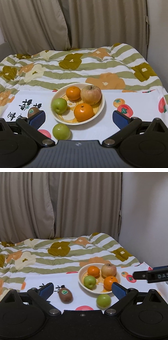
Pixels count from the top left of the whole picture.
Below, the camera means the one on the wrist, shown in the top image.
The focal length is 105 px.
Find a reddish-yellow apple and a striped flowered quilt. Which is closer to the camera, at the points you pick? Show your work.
Reddish-yellow apple: pixel (90, 94), depth ≈ 34.0 cm
Striped flowered quilt: pixel (76, 67), depth ≈ 95.1 cm
Comparison: 34.0 < 95.1
Answer: reddish-yellow apple
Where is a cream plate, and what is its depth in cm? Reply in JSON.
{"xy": [102, 105], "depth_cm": 33.7}
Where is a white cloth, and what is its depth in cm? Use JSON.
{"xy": [139, 104], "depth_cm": 34.4}
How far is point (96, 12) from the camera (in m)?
1.03
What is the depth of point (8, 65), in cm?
116.3
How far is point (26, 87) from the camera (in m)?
0.89
